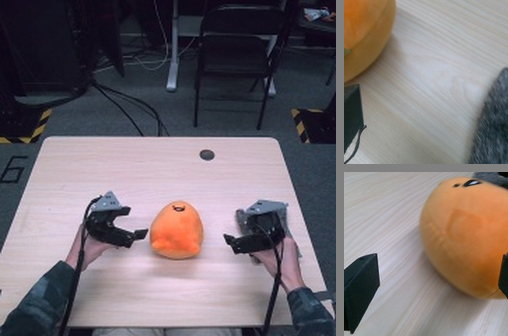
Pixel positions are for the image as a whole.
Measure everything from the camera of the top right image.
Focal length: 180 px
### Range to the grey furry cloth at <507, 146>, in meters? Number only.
0.15

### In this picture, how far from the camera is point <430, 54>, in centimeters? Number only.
21

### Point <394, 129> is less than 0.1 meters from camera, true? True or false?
False

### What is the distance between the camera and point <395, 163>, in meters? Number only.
0.16

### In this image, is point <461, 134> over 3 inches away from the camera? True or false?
True

